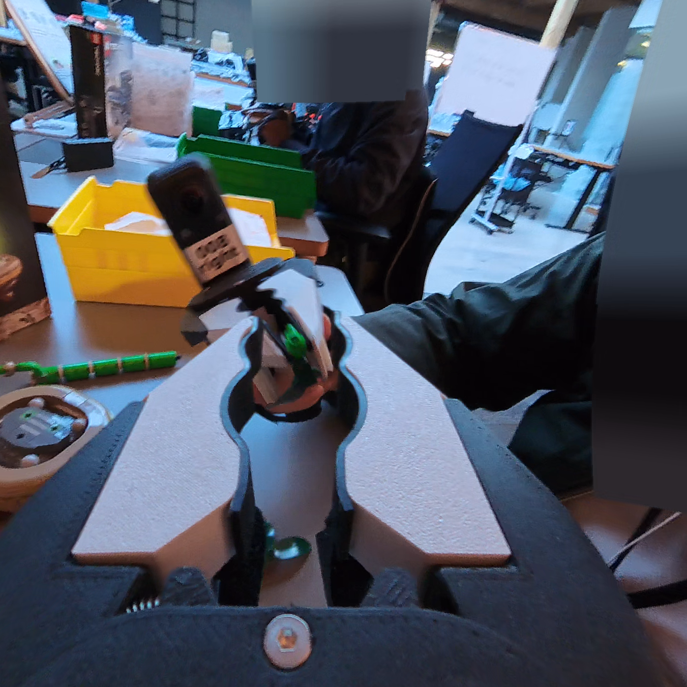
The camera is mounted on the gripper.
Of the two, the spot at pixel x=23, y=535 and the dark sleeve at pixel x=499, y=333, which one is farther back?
The dark sleeve at pixel x=499, y=333 is deeper.
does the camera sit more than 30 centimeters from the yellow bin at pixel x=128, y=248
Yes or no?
yes
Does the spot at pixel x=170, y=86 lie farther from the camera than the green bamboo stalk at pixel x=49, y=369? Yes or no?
yes
